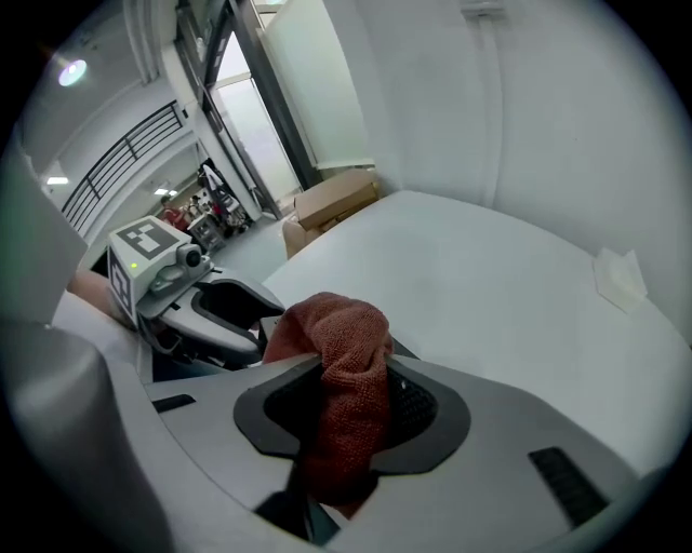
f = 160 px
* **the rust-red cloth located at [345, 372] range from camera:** 8 centimeters
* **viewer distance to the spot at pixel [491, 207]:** 34 centimeters
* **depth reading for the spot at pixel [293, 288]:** 33 centimeters
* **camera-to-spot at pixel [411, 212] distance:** 40 centimeters
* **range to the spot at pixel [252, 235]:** 280 centimeters
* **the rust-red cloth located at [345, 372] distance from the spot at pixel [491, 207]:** 51 centimeters
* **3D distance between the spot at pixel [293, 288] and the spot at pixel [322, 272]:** 7 centimeters
